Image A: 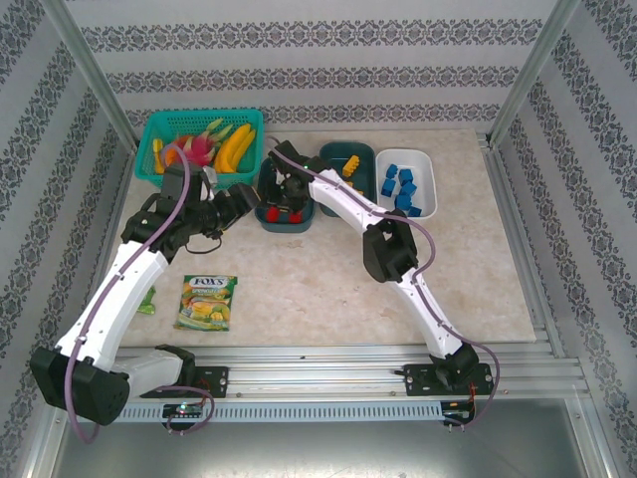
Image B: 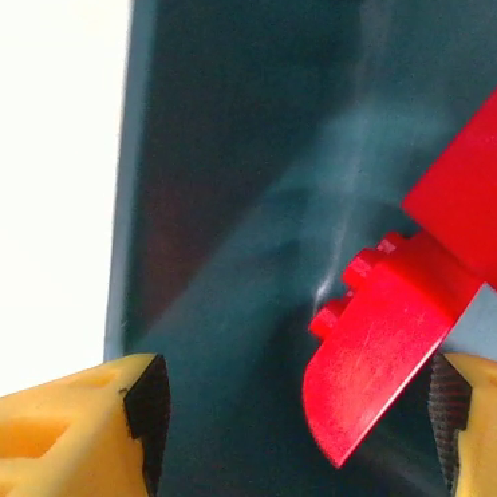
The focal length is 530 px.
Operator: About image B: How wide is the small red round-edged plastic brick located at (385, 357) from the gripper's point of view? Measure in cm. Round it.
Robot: It's about 2 cm across.
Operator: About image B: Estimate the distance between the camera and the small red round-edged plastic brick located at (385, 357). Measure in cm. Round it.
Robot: Looks like 11 cm.
